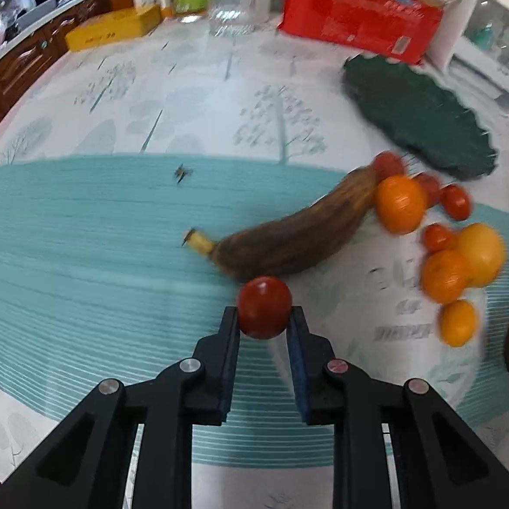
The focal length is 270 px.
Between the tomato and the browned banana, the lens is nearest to the tomato.
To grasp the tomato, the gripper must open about 2.2 cm.
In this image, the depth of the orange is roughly 17.0 cm.
